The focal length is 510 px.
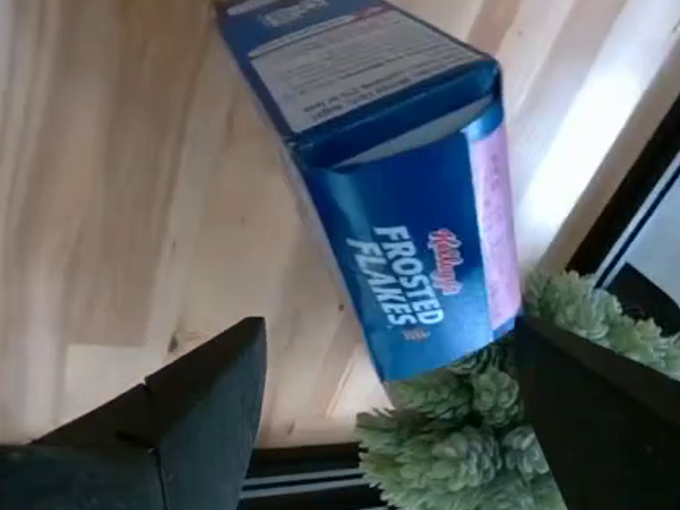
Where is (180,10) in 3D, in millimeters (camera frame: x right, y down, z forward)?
(-55, -85, 177)

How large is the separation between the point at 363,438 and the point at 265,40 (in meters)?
0.176

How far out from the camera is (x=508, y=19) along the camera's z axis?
218 millimetres

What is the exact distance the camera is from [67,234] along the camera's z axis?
21.1 cm

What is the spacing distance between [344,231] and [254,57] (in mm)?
56

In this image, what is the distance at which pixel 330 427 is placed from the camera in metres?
0.346

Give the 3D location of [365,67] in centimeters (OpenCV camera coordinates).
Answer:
(0.5, -3.8, 10.3)

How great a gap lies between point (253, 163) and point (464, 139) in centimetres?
14.3

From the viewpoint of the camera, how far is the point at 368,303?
0.111 metres

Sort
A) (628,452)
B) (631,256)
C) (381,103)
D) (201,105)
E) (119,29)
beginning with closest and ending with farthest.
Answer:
(628,452) → (381,103) → (119,29) → (201,105) → (631,256)

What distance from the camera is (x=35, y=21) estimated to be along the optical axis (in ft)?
0.544

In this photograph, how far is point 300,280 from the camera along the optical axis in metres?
0.265

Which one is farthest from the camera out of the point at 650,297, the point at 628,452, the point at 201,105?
the point at 650,297

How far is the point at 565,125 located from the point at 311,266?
0.489 ft

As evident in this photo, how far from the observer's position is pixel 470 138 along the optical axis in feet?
0.295

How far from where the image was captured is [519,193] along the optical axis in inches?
10.97

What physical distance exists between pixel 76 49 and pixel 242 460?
153mm

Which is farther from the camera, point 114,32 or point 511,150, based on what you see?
point 511,150

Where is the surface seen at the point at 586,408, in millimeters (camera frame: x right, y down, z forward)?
(38, 23, 78)

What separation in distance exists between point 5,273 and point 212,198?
89mm

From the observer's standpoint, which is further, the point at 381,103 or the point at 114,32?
the point at 114,32

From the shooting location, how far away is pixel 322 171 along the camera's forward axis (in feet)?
0.287
